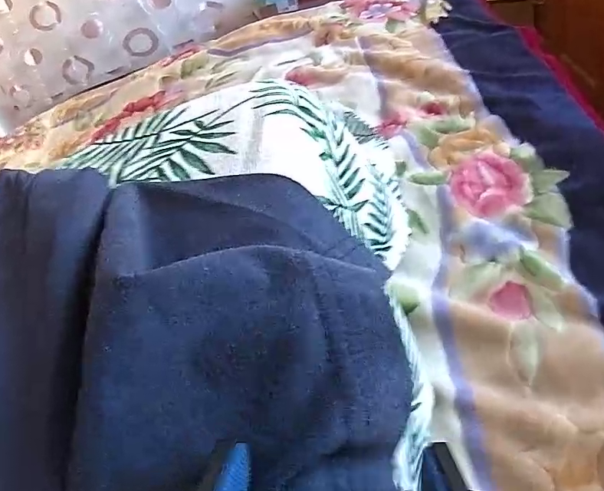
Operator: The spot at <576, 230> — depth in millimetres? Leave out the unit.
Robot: 484
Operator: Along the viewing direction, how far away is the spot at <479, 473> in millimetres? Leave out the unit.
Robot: 349
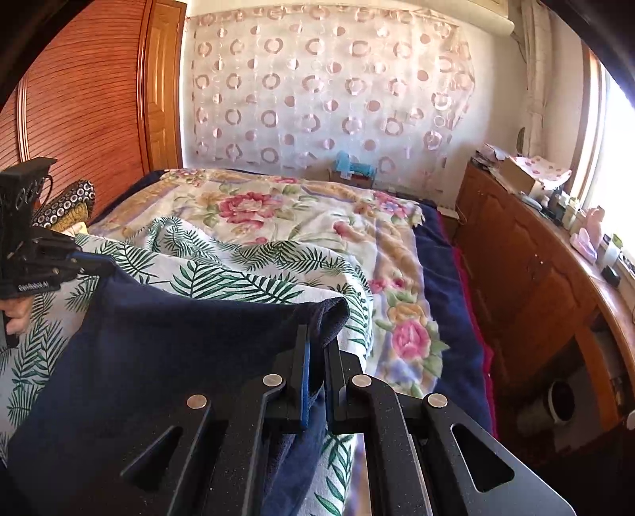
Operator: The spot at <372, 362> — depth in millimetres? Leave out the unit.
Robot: 524
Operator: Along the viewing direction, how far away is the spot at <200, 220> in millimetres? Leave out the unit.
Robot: 848
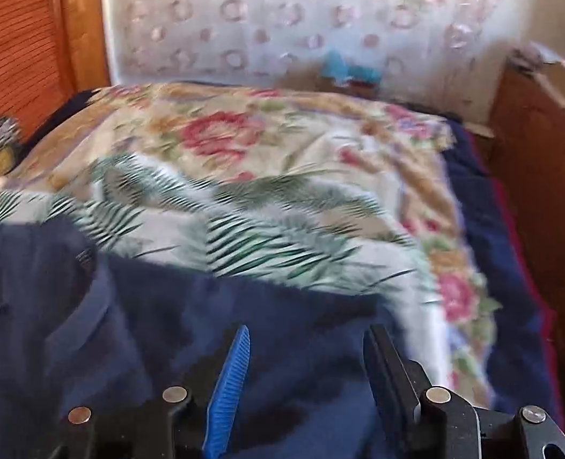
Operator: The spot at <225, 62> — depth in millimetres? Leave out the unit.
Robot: 1788
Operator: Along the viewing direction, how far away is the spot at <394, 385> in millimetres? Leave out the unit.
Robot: 82
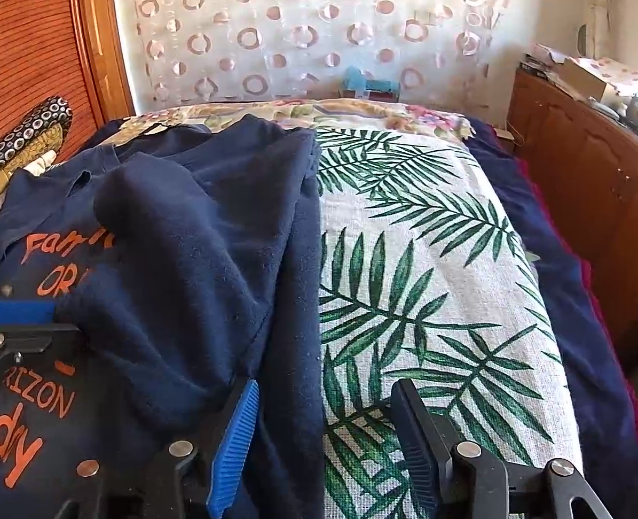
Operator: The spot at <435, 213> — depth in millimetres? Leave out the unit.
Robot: 251
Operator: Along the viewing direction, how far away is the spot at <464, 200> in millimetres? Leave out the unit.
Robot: 269
